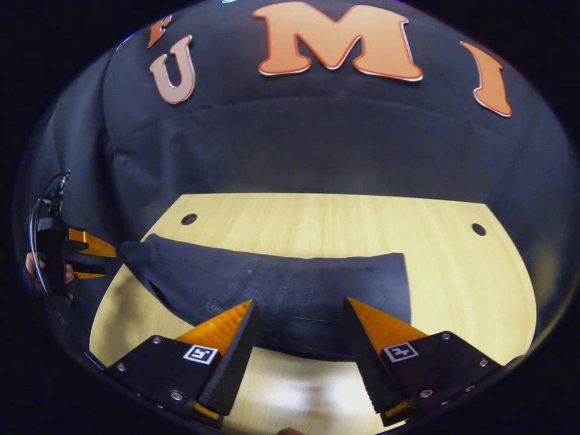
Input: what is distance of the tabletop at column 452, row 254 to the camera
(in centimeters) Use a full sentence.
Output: The distance from the camera to the tabletop at column 452, row 254 comes out to 29.7 cm.
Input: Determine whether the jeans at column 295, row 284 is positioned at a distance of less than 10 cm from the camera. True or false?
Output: false
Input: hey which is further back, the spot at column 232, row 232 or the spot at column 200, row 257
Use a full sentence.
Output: Given the spot at column 232, row 232 and the spot at column 200, row 257, the farther one from the lens is the spot at column 232, row 232.
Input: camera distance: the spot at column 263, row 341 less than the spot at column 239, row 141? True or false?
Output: true
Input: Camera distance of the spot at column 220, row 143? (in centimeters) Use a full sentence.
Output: The camera is separated from the spot at column 220, row 143 by 52.3 cm.
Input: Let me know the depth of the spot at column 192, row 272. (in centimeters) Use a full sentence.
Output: The distance between the lens and the spot at column 192, row 272 is 33.7 cm.
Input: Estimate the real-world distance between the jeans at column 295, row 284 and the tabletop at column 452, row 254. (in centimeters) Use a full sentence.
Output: The direct distance between the jeans at column 295, row 284 and the tabletop at column 452, row 254 works out to 33.8 cm.
